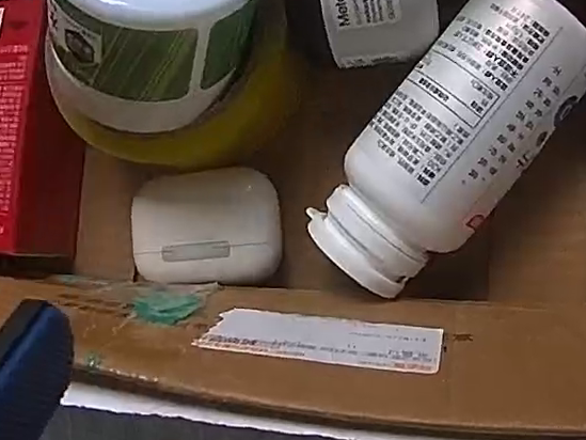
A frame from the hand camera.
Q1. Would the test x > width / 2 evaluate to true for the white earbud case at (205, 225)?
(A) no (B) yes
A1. A

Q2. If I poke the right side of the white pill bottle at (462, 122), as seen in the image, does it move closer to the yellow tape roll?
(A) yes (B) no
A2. A

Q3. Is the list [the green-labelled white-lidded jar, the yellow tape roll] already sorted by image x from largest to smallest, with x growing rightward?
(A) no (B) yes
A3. A

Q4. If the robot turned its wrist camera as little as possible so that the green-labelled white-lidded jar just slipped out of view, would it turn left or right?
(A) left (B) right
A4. B

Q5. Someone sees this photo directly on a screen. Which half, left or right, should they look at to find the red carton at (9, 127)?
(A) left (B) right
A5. A

